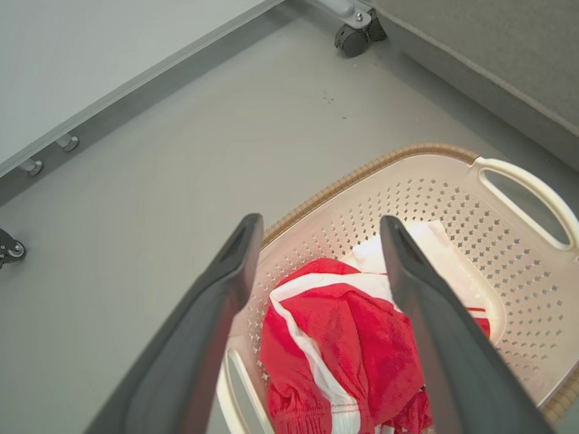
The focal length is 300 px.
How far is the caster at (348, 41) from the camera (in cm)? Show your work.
Real size ≈ 6.3 cm
Edge pixels: (335, 37), (366, 47)
Apparent size = √((366 − 335)² + (47 − 37)²) = 33 px
Distance from the camera = focal length × real size / apparent size = 300 × 6.3 / 33 = 57.3 cm
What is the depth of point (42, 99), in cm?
48.4
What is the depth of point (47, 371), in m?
0.410
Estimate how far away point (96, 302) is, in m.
0.446
